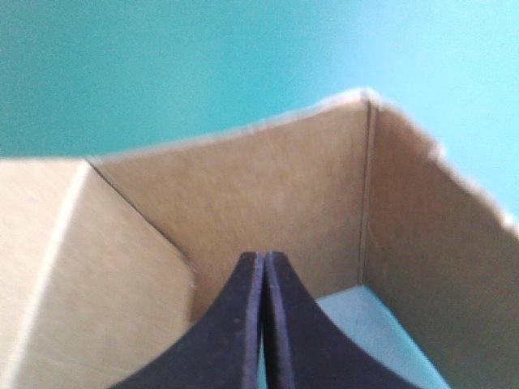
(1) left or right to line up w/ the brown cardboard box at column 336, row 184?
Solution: right
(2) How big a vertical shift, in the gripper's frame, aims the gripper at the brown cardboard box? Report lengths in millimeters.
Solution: 5 mm up
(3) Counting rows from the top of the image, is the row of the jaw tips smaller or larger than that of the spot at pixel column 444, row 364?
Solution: smaller
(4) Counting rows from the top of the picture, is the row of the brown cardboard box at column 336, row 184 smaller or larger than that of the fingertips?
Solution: smaller
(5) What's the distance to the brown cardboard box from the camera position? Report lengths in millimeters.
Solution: 184 mm
